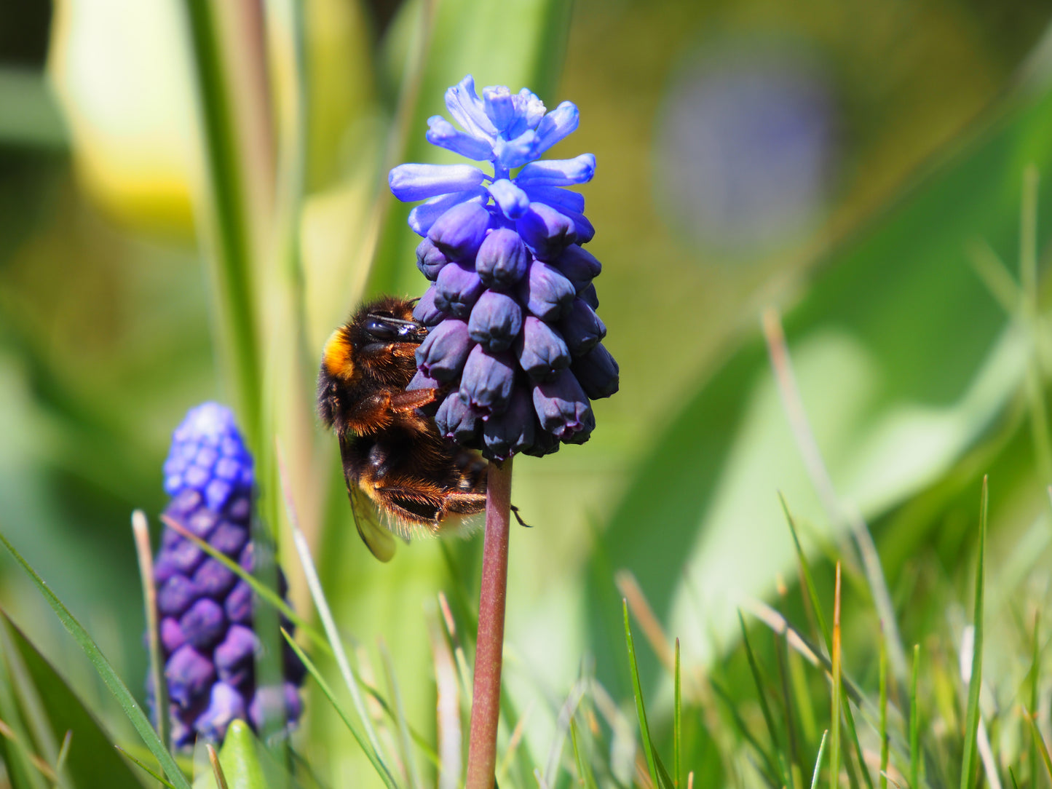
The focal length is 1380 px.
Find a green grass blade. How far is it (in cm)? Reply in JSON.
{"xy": [326, 611], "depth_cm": 12.0}
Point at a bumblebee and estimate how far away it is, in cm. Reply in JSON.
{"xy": [392, 429], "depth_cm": 12.5}
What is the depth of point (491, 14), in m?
0.165
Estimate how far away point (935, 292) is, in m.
0.177
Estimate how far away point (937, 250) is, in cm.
17.7
